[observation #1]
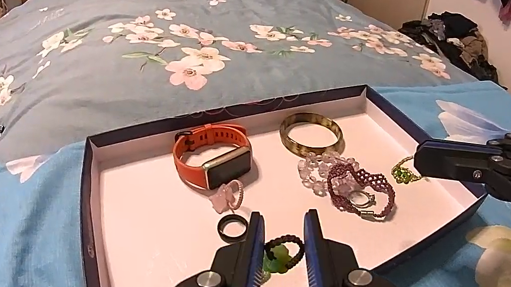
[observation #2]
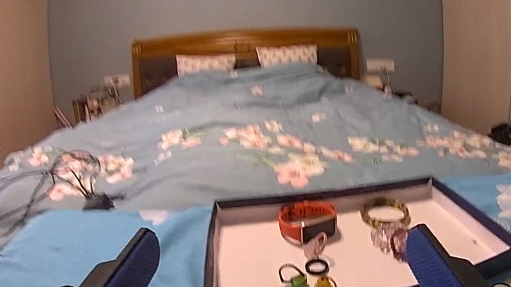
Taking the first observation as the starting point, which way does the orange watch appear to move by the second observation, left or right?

right

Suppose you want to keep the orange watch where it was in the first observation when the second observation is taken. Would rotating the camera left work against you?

yes

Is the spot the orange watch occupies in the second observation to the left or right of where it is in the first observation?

right

